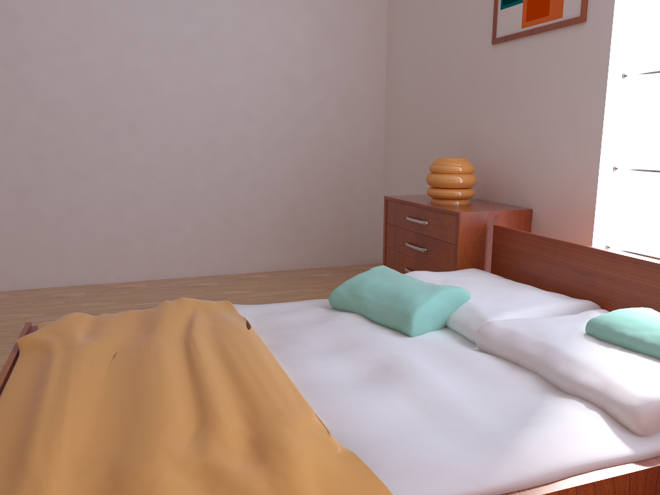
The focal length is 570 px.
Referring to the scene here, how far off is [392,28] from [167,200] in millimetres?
1982

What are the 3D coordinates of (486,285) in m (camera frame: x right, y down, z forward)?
(0.61, 0.15, 2.24)

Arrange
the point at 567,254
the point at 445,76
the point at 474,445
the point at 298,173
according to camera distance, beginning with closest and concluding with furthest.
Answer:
the point at 474,445 → the point at 567,254 → the point at 445,76 → the point at 298,173

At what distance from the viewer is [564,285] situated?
2253 mm

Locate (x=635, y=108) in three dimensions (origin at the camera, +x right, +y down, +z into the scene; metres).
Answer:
(1.28, -0.58, 2.38)

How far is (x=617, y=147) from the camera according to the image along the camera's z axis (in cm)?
239

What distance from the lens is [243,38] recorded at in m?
3.81

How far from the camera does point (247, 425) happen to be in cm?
124

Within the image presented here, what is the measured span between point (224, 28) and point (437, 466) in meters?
3.35

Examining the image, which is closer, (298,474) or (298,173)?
(298,474)

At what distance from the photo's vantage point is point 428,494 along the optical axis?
41.8 inches

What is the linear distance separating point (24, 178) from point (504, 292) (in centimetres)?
294

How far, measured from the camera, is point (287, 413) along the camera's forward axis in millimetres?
1265

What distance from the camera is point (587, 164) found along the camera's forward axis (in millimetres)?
2432

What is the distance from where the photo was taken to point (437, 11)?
3.48m

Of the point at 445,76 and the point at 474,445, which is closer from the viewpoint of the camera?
the point at 474,445

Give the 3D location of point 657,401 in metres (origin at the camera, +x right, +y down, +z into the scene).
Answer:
(0.73, 0.34, 1.28)

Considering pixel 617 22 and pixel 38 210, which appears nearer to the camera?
pixel 617 22

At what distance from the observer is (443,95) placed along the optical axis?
3.47 m

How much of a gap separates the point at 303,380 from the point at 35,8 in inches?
120

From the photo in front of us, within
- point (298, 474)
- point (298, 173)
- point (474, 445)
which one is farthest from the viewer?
point (298, 173)

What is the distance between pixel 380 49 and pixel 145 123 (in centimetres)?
174

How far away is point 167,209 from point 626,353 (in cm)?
304
